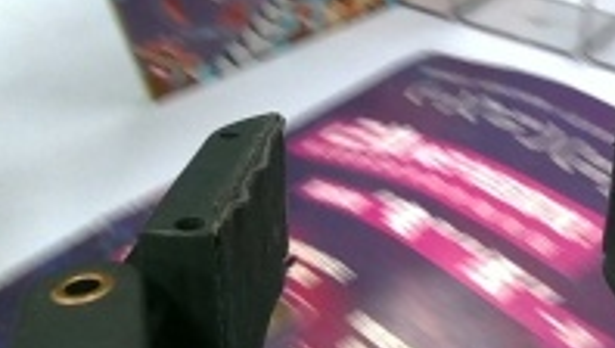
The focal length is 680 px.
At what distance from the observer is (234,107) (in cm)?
33.2

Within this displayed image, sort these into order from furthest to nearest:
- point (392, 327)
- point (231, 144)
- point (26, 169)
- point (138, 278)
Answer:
1. point (26, 169)
2. point (392, 327)
3. point (231, 144)
4. point (138, 278)

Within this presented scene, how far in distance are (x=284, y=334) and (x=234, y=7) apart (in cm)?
21.1

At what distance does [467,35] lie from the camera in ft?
1.131

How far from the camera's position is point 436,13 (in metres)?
0.367

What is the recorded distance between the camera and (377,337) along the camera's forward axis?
16.1 cm

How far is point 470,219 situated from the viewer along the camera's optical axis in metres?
0.184

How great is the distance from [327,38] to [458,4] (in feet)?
0.242

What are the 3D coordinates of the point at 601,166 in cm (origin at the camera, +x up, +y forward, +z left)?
(0.2, 18.9, -8.6)

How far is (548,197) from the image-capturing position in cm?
18.4

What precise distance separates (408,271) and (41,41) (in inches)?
12.91

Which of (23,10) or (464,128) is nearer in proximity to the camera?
(464,128)

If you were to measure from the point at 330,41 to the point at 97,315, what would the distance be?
1.014 feet

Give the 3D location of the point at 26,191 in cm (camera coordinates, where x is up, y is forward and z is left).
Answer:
(-0.7, 30.8, 11.9)

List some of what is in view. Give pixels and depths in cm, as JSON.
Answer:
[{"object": "magazine", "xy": [467, 178], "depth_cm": 19.8}]

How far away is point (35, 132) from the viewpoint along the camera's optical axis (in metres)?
0.344

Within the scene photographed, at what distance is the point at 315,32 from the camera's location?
1.217ft
